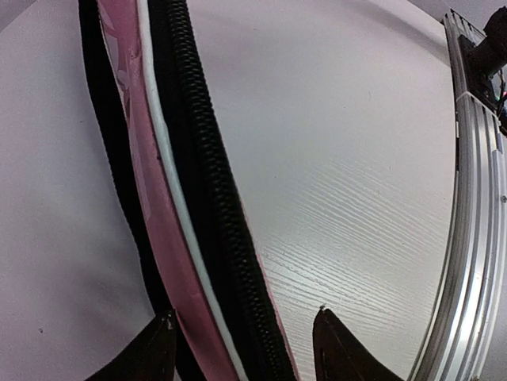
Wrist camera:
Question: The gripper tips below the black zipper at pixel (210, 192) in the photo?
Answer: yes

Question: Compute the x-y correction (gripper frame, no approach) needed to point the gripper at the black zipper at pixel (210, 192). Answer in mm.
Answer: 10 mm to the left and 53 mm up

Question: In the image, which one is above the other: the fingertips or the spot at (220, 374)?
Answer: the fingertips

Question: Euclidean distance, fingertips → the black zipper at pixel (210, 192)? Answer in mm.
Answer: 54 mm

